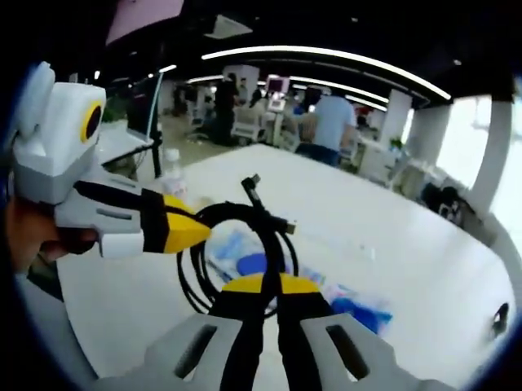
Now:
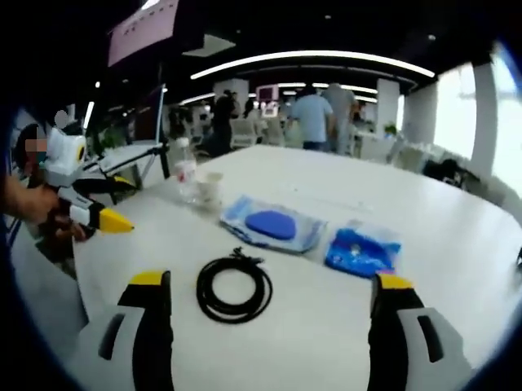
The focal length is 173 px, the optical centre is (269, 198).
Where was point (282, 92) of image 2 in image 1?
[292, 85]
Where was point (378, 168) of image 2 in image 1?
[382, 194]
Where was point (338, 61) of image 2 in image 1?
[354, 64]
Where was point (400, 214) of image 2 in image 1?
[397, 264]
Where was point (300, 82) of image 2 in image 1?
[312, 78]
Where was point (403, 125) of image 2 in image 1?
[408, 138]
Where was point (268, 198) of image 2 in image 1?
hidden
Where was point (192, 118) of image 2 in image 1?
[196, 98]
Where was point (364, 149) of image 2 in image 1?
[367, 158]
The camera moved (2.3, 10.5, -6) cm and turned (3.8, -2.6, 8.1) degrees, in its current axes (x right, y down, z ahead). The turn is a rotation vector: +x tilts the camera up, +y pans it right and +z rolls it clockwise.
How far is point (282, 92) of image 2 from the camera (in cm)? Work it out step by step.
In image 1: (292, 85)
Lens distortion: too large to triangulate
Estimated depth ≈ 491.2 cm
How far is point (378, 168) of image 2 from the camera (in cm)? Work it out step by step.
In image 1: (382, 194)
Lens distortion: too large to triangulate
Estimated depth ≈ 76.3 cm
